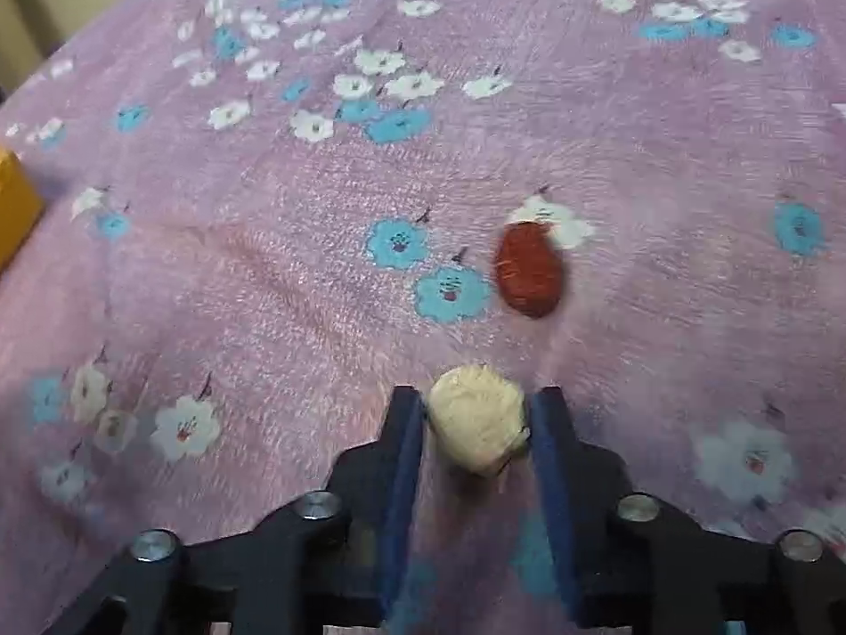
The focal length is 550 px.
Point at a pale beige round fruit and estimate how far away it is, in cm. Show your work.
Pixel: (478, 420)
Edges: (469, 364), (488, 475)
Size in pixels = √((488 − 469)² + (475 − 364)²) = 113 px
Actual size ≈ 2.6 cm
Depth = focal length × actual size / size in pixels = 550 × 2.6 / 113 = 12.7 cm
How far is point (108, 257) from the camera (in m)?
0.198
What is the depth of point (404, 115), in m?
0.227
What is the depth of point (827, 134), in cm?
18.9
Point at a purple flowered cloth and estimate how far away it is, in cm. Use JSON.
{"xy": [654, 131], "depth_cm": 20.1}
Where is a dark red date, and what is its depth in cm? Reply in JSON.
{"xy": [530, 269], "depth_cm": 15.0}
